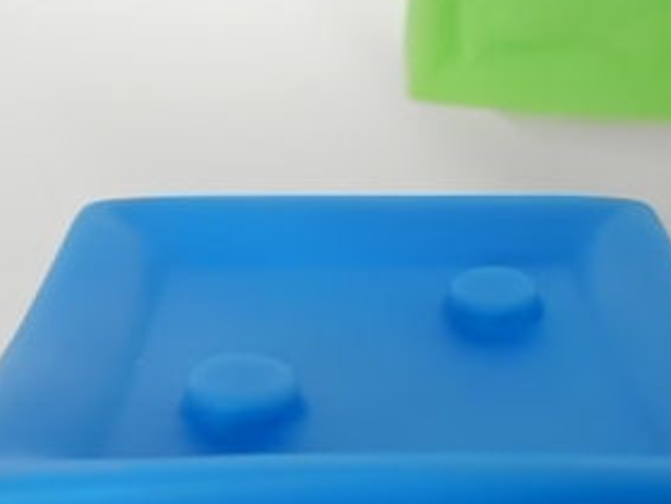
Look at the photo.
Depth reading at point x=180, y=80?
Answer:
25.8 cm
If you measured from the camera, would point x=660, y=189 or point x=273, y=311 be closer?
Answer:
point x=273, y=311
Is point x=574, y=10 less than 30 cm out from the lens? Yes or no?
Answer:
yes
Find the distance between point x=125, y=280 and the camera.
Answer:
9.7 cm
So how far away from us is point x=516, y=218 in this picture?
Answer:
10.5 cm
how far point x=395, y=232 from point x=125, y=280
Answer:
2.3 cm
